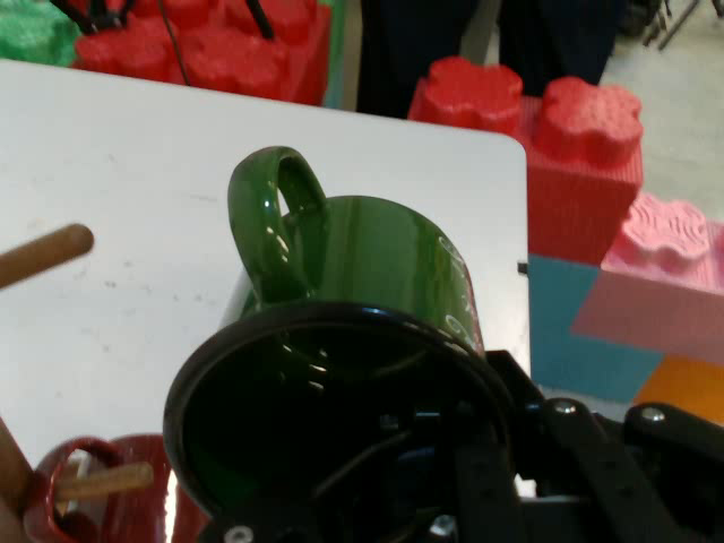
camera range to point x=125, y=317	54 cm
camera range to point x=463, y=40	94 cm
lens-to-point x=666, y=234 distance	95 cm
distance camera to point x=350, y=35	131 cm
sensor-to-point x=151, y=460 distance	32 cm
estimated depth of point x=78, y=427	47 cm
